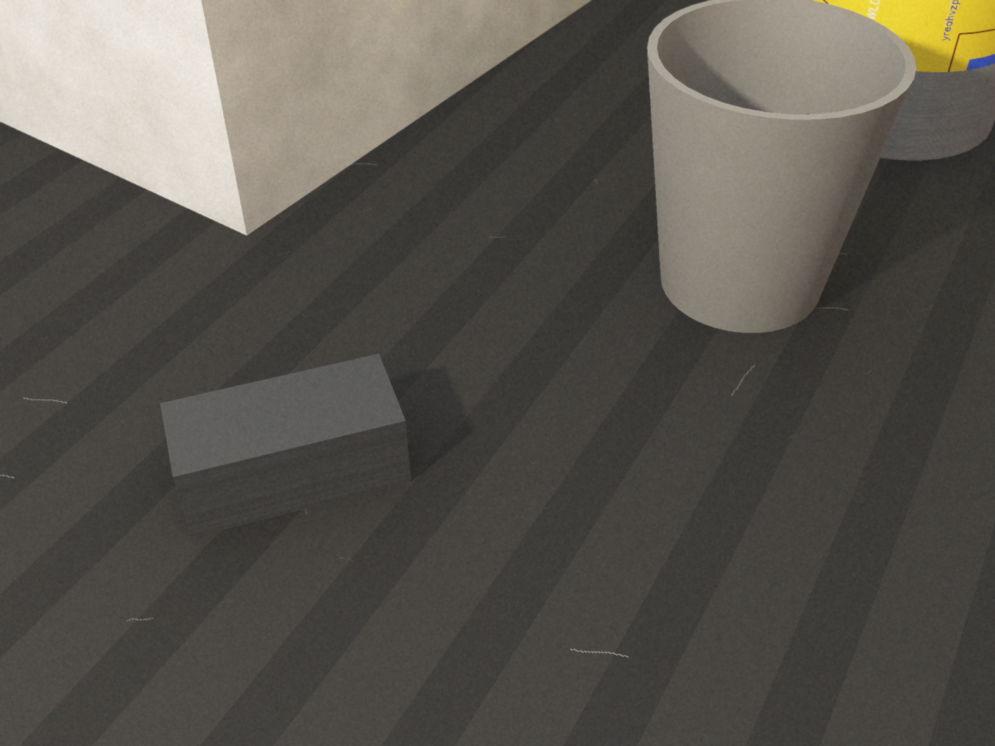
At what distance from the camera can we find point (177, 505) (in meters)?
0.333

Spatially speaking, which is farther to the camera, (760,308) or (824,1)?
(824,1)

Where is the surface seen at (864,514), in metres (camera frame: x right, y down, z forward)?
(0.107, 0.041, 0.328)

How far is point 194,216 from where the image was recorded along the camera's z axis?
17.40 inches

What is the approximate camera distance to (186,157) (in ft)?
1.398

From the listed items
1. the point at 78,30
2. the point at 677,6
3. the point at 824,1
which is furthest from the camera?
the point at 677,6

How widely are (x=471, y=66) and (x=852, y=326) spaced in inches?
8.72

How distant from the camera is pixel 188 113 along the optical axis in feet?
1.343

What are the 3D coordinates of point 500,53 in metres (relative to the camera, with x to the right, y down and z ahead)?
(0.001, -0.150, 0.530)

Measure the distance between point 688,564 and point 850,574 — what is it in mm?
44

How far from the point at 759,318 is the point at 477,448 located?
4.29 inches

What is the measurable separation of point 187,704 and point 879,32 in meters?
0.287

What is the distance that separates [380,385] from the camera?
332mm

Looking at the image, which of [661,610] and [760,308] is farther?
[760,308]

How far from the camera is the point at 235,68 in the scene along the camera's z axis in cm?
39.3

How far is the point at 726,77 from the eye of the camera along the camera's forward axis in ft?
1.279

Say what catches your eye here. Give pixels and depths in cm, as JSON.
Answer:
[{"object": "cup", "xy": [759, 171], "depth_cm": 33.4}]

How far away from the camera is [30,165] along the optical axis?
47.0 centimetres
